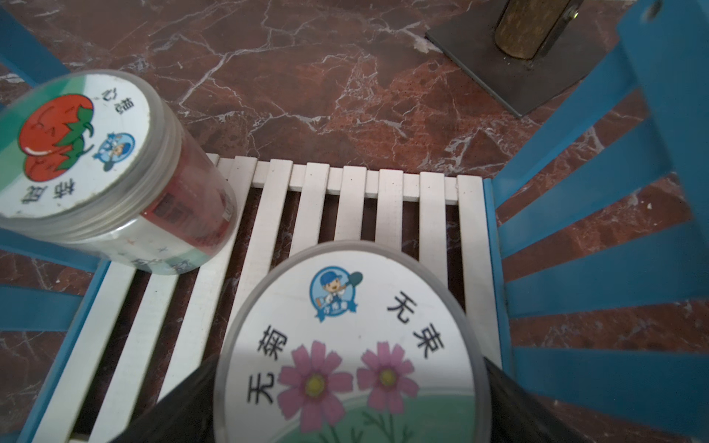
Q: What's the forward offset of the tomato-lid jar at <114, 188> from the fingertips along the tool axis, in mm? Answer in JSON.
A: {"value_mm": 34}
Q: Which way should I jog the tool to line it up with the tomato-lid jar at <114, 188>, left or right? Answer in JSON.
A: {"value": "left"}
